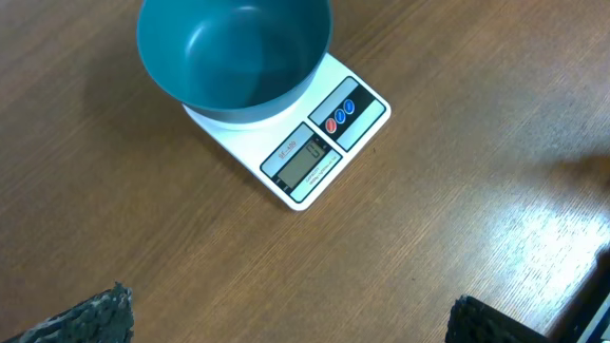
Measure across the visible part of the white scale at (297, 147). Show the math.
True size ≈ 15.3 cm
Opposite edges: (241, 162), (335, 59)
Apparent size = √((335 − 241)² + (162 − 59)²) = 139 px
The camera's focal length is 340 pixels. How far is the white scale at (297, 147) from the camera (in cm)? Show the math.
Depth = focal length × true size / apparent size = 340 × 15.3 / 139 = 37.4 cm
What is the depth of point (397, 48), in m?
0.402
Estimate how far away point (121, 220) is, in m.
0.355
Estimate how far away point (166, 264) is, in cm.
34.3
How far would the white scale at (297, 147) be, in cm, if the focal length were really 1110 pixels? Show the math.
Depth = focal length × true size / apparent size = 1110 × 15.3 / 139 = 122.2 cm
